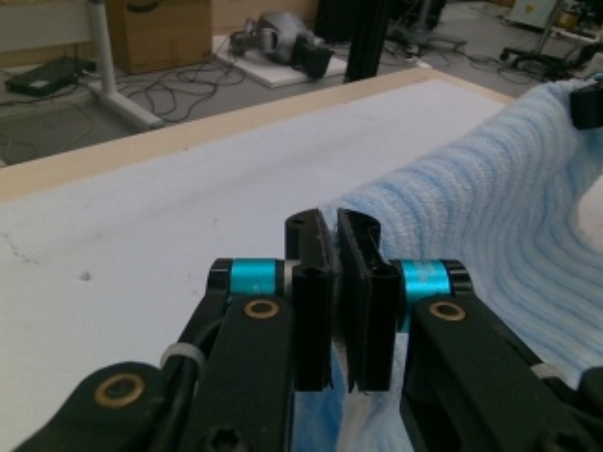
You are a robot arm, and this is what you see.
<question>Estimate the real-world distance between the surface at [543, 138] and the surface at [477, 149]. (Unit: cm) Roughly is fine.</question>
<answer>5</answer>
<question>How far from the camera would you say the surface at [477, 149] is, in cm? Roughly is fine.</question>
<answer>19</answer>
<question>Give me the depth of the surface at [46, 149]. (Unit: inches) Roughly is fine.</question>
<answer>58</answer>
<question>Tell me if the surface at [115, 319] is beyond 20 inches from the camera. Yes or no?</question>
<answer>no</answer>
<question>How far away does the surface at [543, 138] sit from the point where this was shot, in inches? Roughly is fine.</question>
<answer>9</answer>
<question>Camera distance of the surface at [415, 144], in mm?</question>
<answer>396</answer>
